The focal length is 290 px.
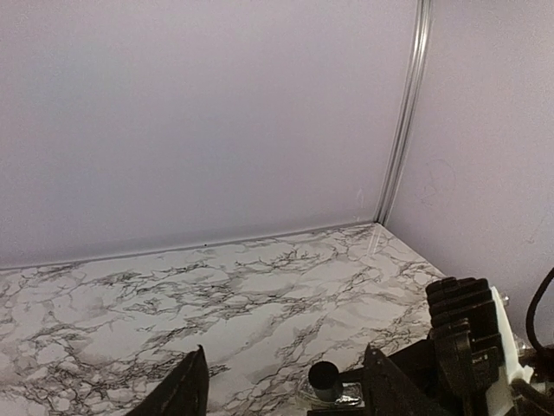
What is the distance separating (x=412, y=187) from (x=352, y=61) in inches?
15.44

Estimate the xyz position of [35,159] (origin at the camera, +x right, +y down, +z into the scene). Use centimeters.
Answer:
(-48.9, -10.7, 42.8)

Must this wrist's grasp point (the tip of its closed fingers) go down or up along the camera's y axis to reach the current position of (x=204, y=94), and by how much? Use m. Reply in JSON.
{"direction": "up", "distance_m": 0.288}

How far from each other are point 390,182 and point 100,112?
0.780 metres

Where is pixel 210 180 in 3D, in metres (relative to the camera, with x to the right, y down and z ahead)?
(-0.156, -0.073, 0.623)

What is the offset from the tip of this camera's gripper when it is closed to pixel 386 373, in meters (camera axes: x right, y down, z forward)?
(0.036, 0.003, -0.005)

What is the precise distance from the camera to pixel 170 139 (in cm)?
54.5

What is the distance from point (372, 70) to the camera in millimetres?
661

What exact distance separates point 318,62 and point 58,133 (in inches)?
22.42

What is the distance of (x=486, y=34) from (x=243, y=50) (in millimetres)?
574

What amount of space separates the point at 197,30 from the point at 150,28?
0.091 m

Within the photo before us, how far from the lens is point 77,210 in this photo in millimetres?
514

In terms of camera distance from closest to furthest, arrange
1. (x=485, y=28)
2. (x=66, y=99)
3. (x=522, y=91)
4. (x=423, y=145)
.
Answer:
(x=66, y=99), (x=522, y=91), (x=485, y=28), (x=423, y=145)

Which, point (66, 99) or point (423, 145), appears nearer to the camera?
point (66, 99)

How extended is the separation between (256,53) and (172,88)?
18.3 centimetres

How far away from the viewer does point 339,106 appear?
0.671 m

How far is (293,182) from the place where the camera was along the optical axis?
717mm

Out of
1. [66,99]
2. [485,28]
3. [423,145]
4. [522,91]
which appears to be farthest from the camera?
[423,145]

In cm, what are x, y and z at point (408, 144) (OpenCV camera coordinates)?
(36.7, -20.3, 78.5)

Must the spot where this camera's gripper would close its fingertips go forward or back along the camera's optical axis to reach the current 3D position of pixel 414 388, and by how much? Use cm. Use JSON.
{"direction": "back", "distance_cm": 2.3}

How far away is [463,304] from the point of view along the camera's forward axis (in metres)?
0.092

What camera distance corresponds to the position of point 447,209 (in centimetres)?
68.6

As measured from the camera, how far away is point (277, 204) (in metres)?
0.725

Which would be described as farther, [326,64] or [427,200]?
[427,200]

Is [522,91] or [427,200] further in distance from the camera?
[427,200]

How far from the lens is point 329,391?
5.44 inches

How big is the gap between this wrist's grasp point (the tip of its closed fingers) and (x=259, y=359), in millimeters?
355
